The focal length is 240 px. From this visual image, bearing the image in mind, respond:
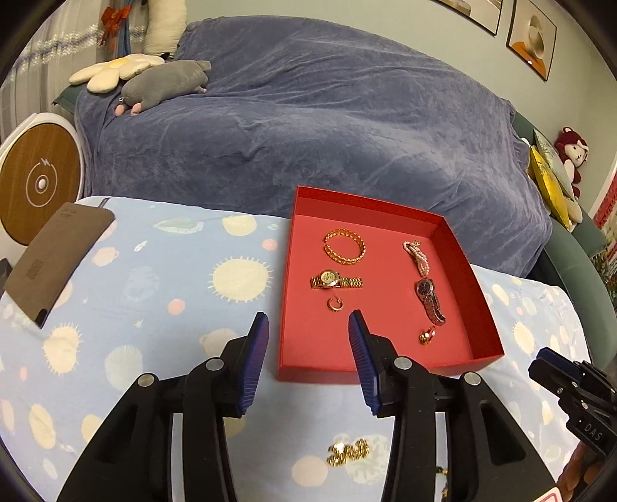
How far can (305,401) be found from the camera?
0.591ft

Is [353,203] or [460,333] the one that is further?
[353,203]

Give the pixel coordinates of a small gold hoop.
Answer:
(334, 304)

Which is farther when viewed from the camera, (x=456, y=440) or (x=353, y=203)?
(x=353, y=203)

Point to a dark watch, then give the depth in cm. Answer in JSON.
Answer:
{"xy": [430, 301], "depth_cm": 26.7}

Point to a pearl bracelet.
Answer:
(417, 257)

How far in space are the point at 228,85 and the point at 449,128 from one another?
3.505 ft

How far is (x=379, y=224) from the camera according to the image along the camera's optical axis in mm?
356

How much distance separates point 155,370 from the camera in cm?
16.5

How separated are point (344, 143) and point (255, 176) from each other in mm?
291

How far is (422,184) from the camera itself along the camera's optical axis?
680 millimetres

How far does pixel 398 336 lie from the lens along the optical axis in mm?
239

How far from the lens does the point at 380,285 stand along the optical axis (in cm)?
28.6

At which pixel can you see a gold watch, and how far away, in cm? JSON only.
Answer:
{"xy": [334, 280], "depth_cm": 26.0}

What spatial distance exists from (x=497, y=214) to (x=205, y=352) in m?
1.010

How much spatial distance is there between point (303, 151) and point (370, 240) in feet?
1.436

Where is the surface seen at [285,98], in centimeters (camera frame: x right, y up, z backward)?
(-10.2, 67.0, -82.9)

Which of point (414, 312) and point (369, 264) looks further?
point (369, 264)

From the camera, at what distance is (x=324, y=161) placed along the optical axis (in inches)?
26.16

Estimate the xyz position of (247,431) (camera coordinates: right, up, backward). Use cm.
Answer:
(-5.0, -13.9, -15.2)

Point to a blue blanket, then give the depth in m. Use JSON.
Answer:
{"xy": [328, 116], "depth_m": 0.752}

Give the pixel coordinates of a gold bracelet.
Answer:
(344, 246)

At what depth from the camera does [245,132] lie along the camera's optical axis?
2.070 feet
